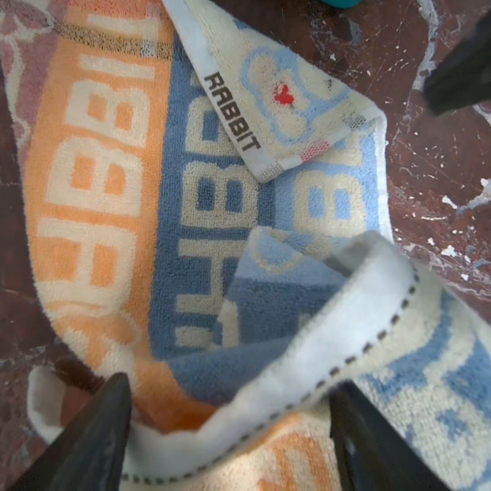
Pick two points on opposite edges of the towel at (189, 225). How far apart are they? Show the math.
Physical size: about 19.6 cm
Edges: (39, 295), (384, 137)
Size in the image = sqrt((384 - 39)^2 + (295 - 137)^2) = 379 px
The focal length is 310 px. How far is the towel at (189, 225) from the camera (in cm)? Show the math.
Distance = focal length * physical size / size in the image = 310 * 19.6 / 379 = 16.0 cm
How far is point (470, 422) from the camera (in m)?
0.086
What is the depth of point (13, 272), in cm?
15.0
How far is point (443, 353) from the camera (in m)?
0.082
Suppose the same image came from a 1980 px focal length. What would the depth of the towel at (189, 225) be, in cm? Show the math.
Distance = focal length * physical size / size in the image = 1980 * 19.6 / 379 = 102.4 cm
